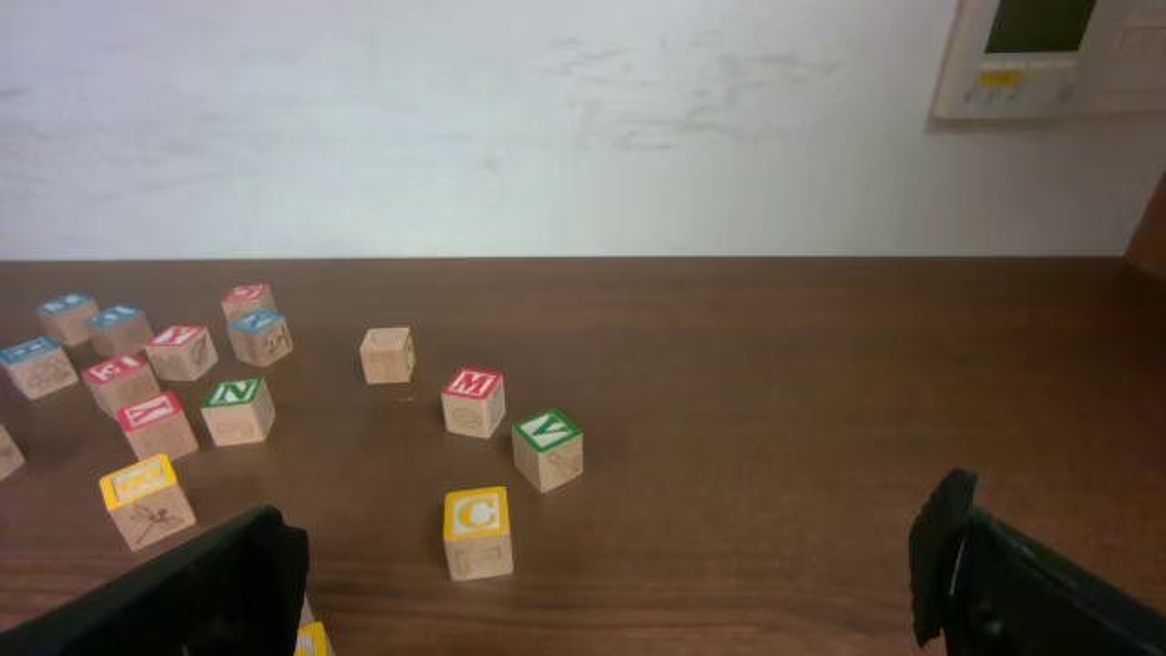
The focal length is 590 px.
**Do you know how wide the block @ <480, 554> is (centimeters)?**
3.0cm.

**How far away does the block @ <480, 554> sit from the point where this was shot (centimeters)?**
28.1cm.

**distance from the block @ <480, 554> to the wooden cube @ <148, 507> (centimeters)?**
17.5cm.

